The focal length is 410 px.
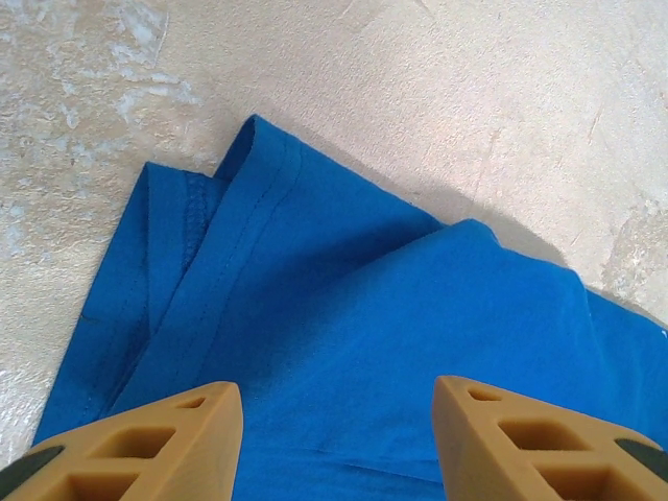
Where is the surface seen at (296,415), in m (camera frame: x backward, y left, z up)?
(-0.160, 0.013, -0.066)

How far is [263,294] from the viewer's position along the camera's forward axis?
155mm

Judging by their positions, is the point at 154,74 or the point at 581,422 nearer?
the point at 581,422

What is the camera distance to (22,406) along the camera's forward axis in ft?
0.422

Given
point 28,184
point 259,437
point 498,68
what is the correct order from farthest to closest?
point 498,68 > point 259,437 > point 28,184

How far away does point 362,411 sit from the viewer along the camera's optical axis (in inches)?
6.78

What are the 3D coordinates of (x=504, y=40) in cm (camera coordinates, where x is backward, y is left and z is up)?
(-19.0, -8.2, 9.8)

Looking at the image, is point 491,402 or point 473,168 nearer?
point 491,402

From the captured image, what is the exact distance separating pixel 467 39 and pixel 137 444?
0.635 feet

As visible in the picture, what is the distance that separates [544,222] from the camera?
0.718 feet

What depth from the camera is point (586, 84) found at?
218 millimetres

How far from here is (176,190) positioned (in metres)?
0.136

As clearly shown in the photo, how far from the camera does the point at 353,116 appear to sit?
16.3 centimetres

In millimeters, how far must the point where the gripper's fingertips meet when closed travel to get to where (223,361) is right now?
68

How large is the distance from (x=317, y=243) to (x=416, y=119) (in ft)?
0.230

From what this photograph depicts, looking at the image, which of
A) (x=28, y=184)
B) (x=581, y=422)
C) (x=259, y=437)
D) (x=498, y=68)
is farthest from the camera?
(x=498, y=68)

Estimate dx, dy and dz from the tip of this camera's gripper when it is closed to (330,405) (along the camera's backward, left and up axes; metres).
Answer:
(-0.072, 0.001, -0.030)

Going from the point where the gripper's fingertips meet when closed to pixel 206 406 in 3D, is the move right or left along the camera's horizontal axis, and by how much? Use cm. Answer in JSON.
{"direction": "left", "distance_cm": 2.4}

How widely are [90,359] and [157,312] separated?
0.084ft

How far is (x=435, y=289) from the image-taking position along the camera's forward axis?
178mm

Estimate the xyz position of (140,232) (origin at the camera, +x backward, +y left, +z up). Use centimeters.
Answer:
(-13.5, 6.3, 0.5)

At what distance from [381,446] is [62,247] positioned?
0.147 metres

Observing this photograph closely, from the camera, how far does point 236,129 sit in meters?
0.144

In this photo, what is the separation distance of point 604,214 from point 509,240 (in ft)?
0.260

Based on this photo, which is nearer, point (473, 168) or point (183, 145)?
point (183, 145)

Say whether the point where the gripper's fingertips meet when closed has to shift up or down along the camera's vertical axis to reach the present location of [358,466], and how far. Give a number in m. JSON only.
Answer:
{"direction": "down", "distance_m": 0.061}
